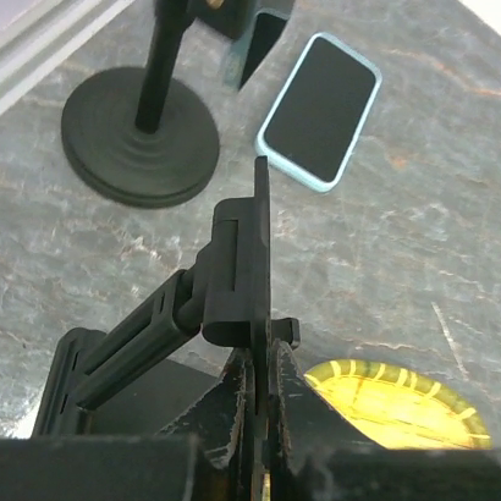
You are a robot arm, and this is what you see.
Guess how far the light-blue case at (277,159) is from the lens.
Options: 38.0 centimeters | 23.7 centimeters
38.0 centimeters

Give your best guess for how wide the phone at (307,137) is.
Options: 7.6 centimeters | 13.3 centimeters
7.6 centimeters

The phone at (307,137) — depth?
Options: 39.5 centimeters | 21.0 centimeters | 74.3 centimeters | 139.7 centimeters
39.5 centimeters

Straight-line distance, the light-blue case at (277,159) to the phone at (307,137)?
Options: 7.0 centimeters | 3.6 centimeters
3.6 centimeters

